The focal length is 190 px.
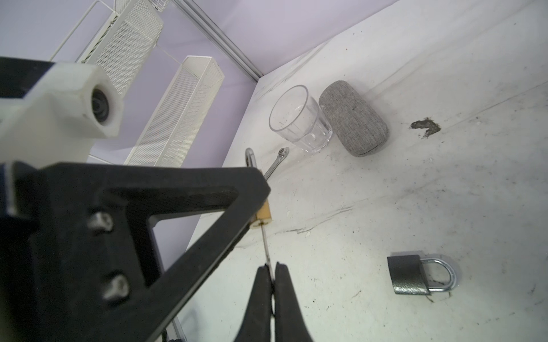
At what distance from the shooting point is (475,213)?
0.583 feet

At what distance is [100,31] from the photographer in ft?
1.495

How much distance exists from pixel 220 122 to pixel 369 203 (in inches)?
21.43

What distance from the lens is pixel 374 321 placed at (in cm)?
19.6

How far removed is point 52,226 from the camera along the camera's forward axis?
5.7cm

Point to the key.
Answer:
(264, 244)

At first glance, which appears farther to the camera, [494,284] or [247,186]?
[494,284]

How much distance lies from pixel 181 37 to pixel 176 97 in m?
0.189

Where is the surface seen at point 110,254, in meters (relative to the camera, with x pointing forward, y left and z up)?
(0.061, 0.051, -0.027)

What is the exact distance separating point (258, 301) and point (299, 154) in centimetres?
32.6

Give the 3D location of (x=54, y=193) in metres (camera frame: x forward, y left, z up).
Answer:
(0.060, 0.068, -0.008)

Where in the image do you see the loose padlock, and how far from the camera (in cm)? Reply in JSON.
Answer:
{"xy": [413, 275], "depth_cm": 18.0}

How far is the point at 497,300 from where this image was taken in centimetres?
15.0

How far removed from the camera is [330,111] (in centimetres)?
31.6

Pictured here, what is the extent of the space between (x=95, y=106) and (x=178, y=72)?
0.526 meters

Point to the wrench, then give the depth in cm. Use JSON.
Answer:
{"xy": [276, 163], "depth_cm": 42.1}

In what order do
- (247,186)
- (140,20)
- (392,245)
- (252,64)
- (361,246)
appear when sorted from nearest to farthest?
1. (247,186)
2. (392,245)
3. (361,246)
4. (140,20)
5. (252,64)

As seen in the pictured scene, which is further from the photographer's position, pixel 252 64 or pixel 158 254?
pixel 252 64

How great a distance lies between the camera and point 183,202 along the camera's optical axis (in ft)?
0.296

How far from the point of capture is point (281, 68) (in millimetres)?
611
